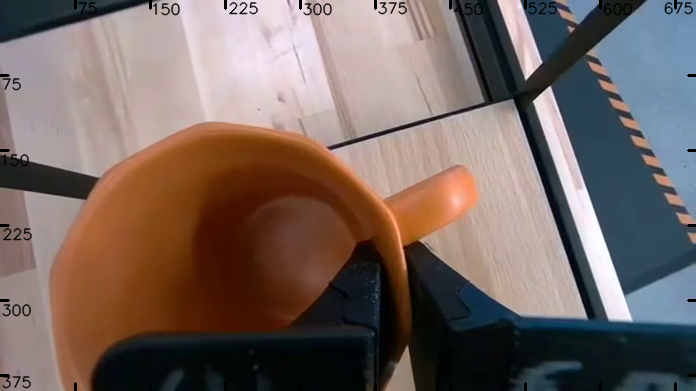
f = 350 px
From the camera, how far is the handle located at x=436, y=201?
about 102mm

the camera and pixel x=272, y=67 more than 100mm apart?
yep

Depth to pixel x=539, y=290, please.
about 175mm

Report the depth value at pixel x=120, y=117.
about 241mm

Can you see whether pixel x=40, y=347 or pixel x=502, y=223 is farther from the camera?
pixel x=40, y=347

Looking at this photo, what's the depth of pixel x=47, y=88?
about 245mm

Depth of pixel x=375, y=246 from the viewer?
about 95mm

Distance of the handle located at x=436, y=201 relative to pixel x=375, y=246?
about 23mm

